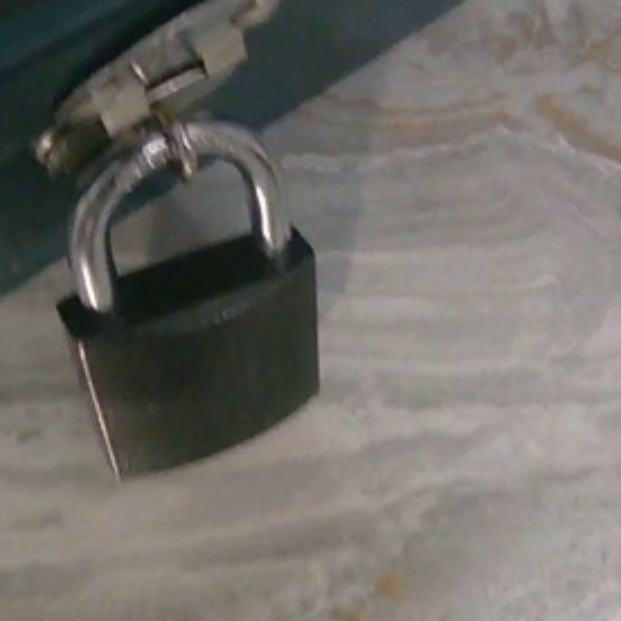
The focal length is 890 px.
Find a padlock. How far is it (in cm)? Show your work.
Position in the image: (196, 345)
Edge pixels: (67, 329), (311, 251)
Span in pixels = √((311 - 67)² + (329 - 251)²) = 256 px
Physical span ≈ 3.1 cm
Distance from the camera = focal length × physical span / span in pixels = 890 × 3.1 / 256 = 10.8 cm
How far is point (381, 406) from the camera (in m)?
0.142
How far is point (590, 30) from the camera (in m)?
0.162
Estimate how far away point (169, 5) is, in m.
0.064
